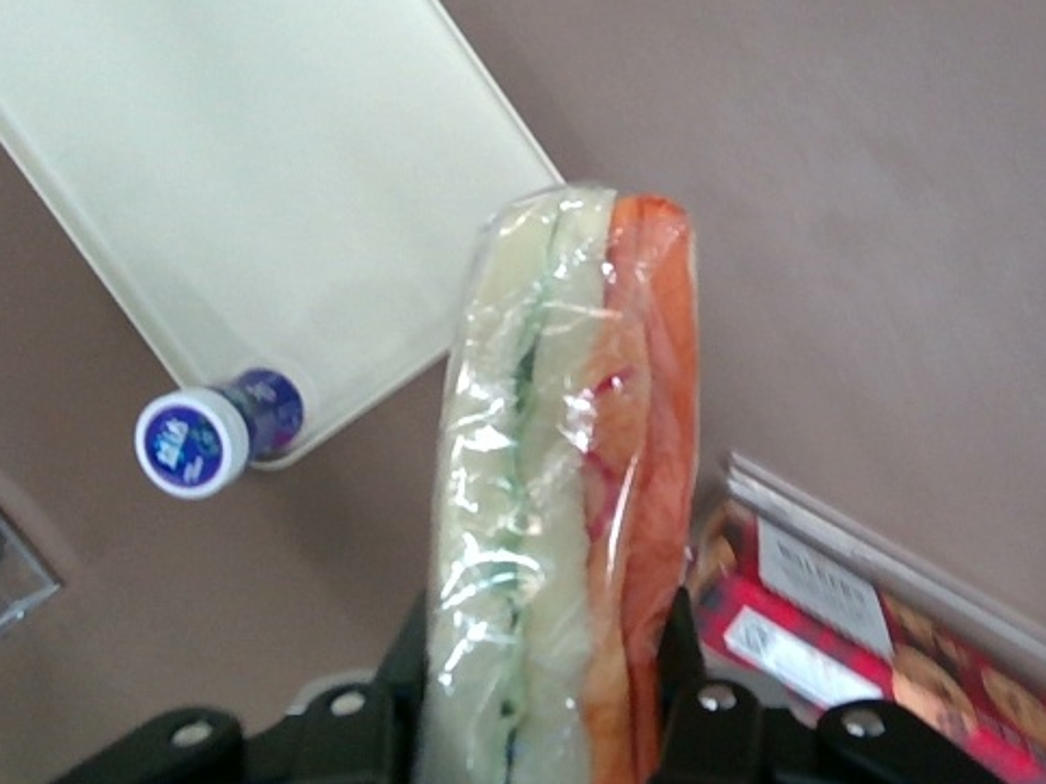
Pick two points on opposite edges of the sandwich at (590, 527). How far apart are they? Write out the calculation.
True span ≈ 4.6 cm
Opposite edges: (432, 514), (688, 536)
Span in the image = sqrt((688 - 432)^2 + (536 - 514)^2) = 257 px
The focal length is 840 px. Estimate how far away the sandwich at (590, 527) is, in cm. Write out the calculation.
Depth = focal length * true span / span in the image = 840 * 4.6 / 257 = 15.0 cm
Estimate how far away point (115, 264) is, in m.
0.507
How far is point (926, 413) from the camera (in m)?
0.459
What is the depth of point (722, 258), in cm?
45.9
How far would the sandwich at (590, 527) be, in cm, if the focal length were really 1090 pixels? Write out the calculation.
Depth = focal length * true span / span in the image = 1090 * 4.6 / 257 = 19.5 cm
